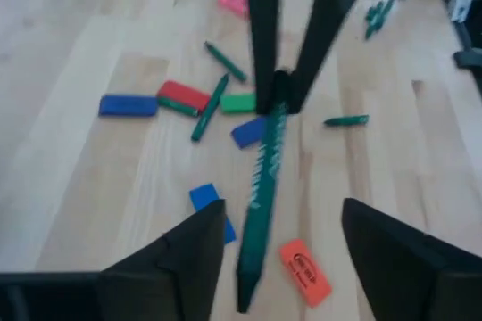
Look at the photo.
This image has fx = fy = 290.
Looking at this photo, what's the depth of the teal-green crayon at pixel x=220, y=88? Give it in meters. Reply in plain English. The camera sees the teal-green crayon at pixel x=220, y=88 at a depth of 0.288 metres.
Exercise: find the lateral displacement from the fingertips to the teal-green crayon at pixel x=220, y=88. Give it in meters. Reply in plain English. The side-to-side move that centers the gripper on the teal-green crayon at pixel x=220, y=88 is 0.050 metres to the left.
To center the gripper's aim on the teal-green crayon at pixel x=220, y=88, which vertical direction in the camera picture? Reply in plain English. To point straight at the teal-green crayon at pixel x=220, y=88, the robot's hand shifts in its camera picture up.
